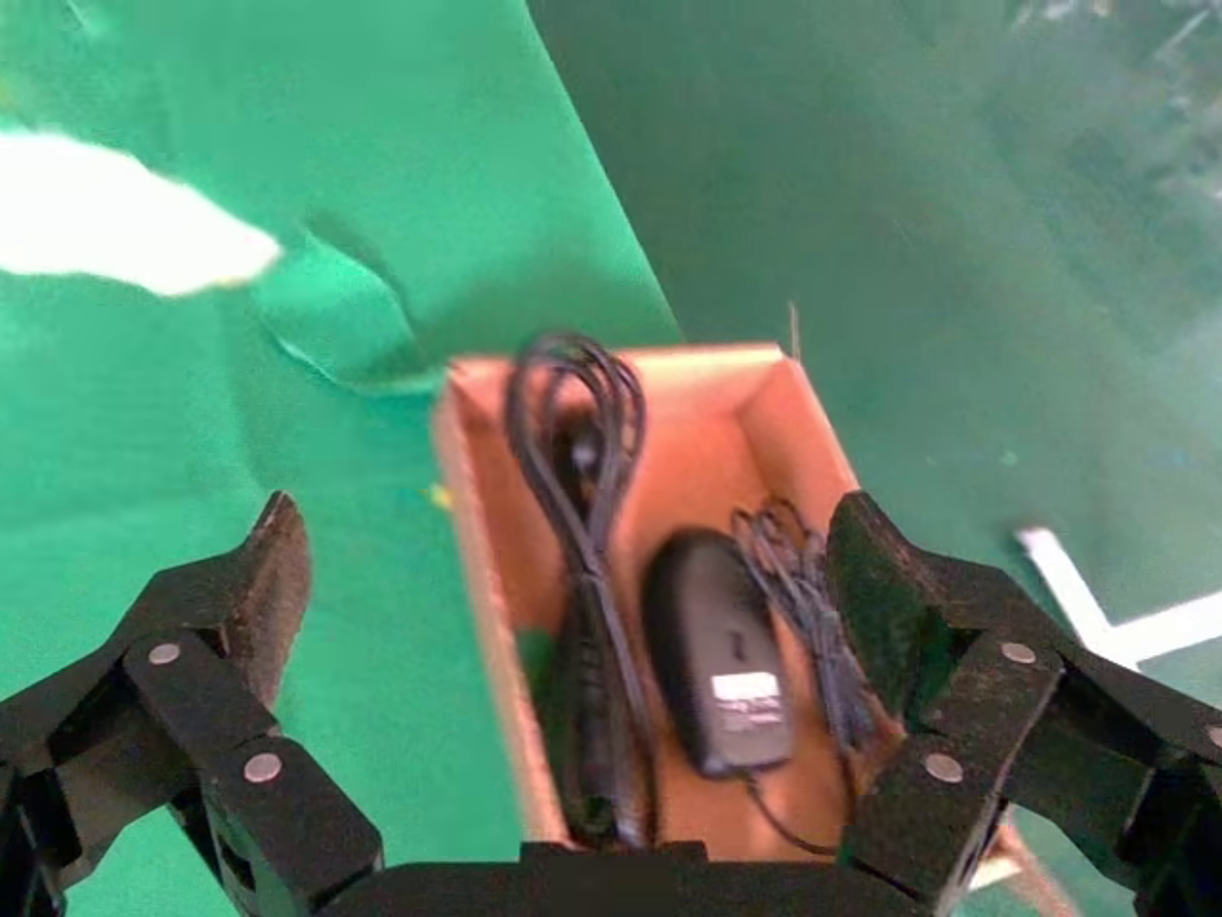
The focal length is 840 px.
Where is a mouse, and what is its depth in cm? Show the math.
Position in the image: (703, 602)
Endpoints: (684, 530), (745, 773)
Apparent span = √((745 - 684)² + (773 - 530)²) = 251 px
True span ≈ 10.8 cm
Distance = focal length × true span / apparent span = 840 × 10.8 / 251 = 36.1 cm
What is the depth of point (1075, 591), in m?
1.46
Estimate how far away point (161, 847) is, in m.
0.28
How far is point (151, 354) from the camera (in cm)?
37.0
